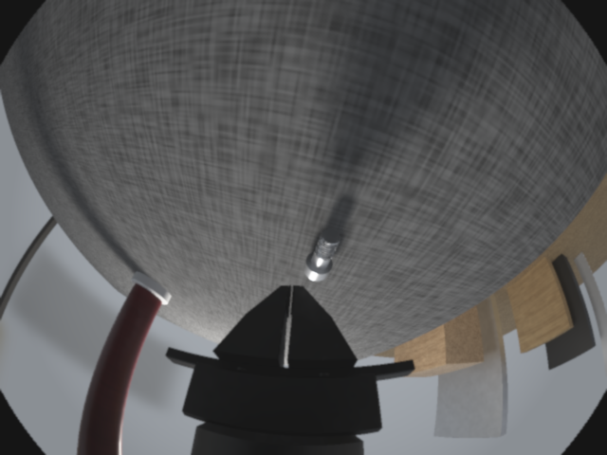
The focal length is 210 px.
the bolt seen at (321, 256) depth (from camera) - 0.128 metres.
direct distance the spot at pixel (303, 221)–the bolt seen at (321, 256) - 0.024 metres.
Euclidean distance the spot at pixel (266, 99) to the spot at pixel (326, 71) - 0.029 metres.
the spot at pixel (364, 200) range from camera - 0.110 metres.
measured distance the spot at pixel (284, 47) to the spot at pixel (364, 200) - 0.084 metres.
